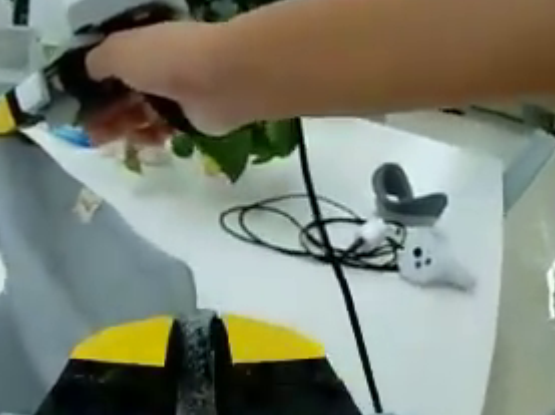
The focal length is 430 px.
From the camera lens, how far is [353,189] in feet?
3.178

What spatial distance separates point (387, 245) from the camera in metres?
0.710

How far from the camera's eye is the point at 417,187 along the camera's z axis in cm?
106.2

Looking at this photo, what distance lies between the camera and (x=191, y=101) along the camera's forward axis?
226mm

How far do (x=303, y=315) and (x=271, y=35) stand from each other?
0.393 metres

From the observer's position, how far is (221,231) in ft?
2.203

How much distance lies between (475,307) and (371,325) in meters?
0.189

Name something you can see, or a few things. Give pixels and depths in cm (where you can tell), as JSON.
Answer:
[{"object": "white controller", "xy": [419, 249], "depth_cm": 64.0}, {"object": "black cable", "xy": [321, 231]}, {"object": "small tag", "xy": [83, 207]}]

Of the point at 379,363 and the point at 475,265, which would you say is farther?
the point at 475,265

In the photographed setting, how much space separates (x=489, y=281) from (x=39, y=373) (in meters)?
0.659

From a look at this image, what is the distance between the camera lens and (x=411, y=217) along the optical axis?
778 millimetres

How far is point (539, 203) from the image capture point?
12.072 ft

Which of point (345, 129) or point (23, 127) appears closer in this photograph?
point (23, 127)

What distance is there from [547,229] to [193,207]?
345.9 centimetres

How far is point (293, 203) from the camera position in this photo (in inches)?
32.69

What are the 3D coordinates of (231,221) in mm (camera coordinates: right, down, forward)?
(-76, 24, 710)

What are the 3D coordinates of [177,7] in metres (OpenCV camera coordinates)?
(-0.063, -0.128, 0.247)

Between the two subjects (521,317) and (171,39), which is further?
(521,317)
